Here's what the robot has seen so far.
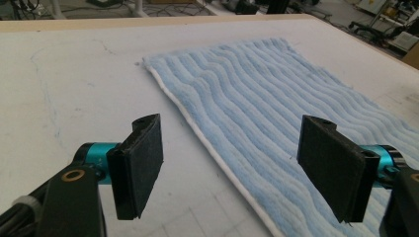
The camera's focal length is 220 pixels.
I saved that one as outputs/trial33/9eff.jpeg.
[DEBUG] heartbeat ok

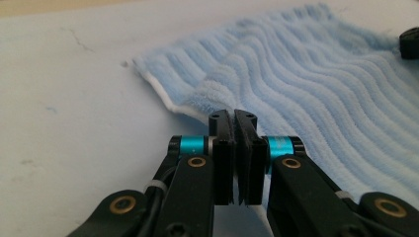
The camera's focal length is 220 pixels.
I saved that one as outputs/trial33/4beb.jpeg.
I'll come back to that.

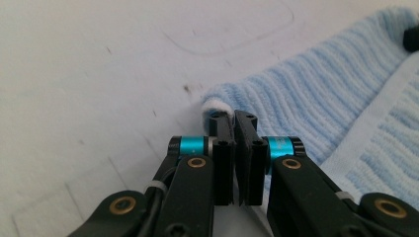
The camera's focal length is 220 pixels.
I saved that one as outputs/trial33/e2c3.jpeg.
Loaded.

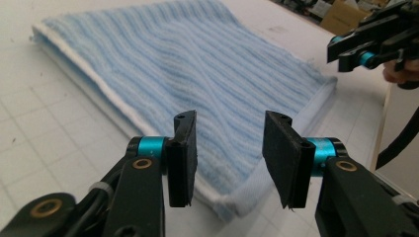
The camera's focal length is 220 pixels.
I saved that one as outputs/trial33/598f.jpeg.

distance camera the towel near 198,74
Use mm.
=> 233
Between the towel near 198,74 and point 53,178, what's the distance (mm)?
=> 157
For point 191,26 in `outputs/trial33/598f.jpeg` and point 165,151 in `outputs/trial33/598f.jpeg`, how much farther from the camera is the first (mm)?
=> 234
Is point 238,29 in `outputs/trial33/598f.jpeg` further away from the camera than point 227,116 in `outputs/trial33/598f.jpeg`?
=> yep
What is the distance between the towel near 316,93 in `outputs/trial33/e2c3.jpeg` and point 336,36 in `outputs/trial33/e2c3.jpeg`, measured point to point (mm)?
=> 82
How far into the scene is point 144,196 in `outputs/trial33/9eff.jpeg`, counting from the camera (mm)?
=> 80
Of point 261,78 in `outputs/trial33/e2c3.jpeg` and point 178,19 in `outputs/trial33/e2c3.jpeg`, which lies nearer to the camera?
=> point 261,78 in `outputs/trial33/e2c3.jpeg`
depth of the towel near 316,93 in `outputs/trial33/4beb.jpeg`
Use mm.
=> 175
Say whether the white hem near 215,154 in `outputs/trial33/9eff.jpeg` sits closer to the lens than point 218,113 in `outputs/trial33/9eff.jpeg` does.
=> yep
